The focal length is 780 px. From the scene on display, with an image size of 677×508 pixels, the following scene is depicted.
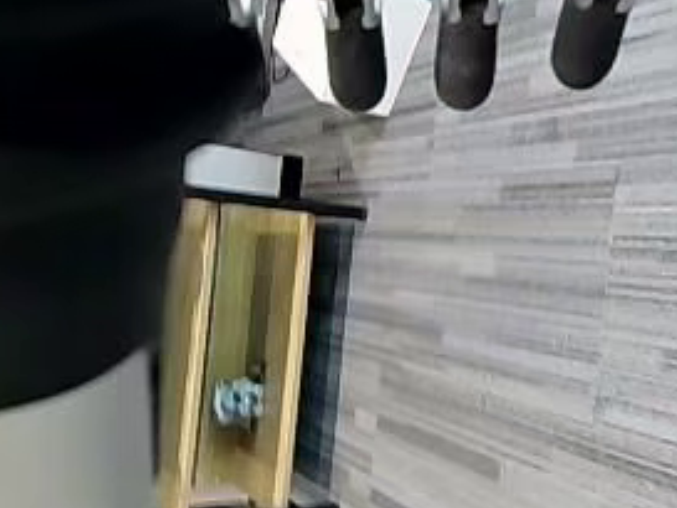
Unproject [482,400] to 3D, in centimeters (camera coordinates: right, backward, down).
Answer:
(18.6, -100.8, 18.8)

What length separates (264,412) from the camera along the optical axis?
4.396ft

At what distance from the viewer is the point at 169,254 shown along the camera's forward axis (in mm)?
69

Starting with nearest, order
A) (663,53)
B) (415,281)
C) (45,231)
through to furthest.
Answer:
(45,231), (663,53), (415,281)

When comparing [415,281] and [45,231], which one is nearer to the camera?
[45,231]

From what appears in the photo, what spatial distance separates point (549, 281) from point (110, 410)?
0.908 metres

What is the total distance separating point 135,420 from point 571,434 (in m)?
0.881

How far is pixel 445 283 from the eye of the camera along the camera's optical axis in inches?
43.17

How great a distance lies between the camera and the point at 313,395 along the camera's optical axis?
1.385 metres

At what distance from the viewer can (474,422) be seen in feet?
3.342

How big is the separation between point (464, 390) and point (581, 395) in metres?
0.195

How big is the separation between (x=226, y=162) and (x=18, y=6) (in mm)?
1482

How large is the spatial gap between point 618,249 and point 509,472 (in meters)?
0.308

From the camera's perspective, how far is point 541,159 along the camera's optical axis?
0.955m

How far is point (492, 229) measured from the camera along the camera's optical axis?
1.022 meters

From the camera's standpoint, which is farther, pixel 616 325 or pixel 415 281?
pixel 415 281

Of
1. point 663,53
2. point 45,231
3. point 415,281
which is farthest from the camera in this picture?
point 415,281

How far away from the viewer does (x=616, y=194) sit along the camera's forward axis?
0.856m

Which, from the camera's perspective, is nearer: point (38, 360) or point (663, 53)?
point (38, 360)

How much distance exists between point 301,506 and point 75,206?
130.2cm

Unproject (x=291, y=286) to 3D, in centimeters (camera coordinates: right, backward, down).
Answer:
(-8.0, -130.4, 5.3)

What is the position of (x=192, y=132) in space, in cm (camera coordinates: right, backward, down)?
(-1.2, -6.3, -1.0)

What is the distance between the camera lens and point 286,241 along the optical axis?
1322mm
